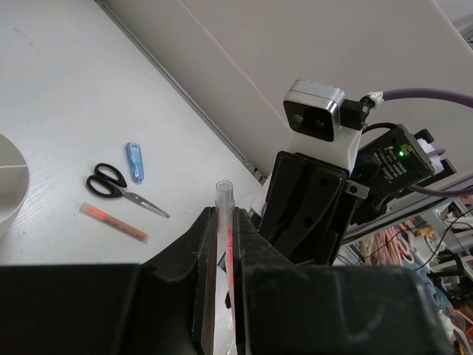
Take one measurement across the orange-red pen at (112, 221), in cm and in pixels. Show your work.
Real size ≈ 11.5 cm
Endpoints: (80, 206), (147, 238)
Apparent size = √((147 - 80)² + (238 - 206)²) = 74 px
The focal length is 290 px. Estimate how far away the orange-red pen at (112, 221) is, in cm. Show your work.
Distance = focal length × real size / apparent size = 290 × 11.5 / 74 = 45.1 cm
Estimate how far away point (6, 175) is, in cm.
32.4
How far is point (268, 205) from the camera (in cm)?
22.9
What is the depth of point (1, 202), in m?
0.358
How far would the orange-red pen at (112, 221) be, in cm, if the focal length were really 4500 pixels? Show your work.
Distance = focal length × real size / apparent size = 4500 × 11.5 / 74 = 699.3 cm
